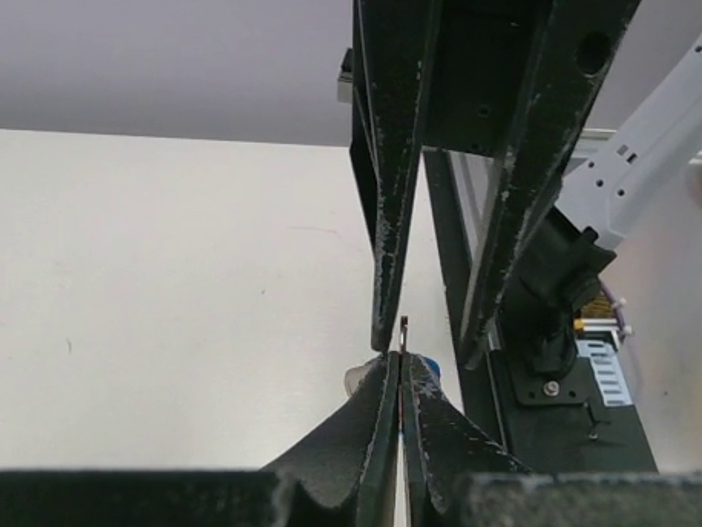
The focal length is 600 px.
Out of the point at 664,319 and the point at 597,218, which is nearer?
the point at 597,218

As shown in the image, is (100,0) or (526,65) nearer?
(526,65)

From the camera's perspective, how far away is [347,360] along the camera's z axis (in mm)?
554

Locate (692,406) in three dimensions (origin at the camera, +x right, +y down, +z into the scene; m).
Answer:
(0.330, 0.138, 0.546)

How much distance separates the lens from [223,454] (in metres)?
0.490

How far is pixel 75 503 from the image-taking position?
0.034m

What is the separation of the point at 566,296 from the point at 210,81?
0.497 metres

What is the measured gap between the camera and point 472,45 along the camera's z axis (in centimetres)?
15.3

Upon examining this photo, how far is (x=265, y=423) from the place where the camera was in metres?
0.509

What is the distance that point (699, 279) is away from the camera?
2.147ft

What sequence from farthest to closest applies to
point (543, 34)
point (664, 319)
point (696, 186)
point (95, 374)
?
point (696, 186), point (664, 319), point (95, 374), point (543, 34)

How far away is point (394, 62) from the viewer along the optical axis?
14.1 cm

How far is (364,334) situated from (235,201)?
8.49 inches

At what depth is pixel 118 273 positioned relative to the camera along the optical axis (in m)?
0.598

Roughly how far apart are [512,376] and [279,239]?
27.6 centimetres

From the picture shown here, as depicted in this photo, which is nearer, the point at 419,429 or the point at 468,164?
the point at 419,429

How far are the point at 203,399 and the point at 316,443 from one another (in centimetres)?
45.5

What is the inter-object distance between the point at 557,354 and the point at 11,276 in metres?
0.518

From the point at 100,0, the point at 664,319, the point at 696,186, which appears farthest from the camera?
the point at 696,186

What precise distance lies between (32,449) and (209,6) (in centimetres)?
47.8

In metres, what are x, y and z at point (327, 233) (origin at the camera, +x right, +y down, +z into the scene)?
(-0.024, -0.031, 0.653)

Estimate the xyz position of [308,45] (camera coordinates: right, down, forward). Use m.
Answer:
(-0.047, -0.253, 0.720)

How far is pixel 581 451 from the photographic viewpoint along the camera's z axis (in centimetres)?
50.5
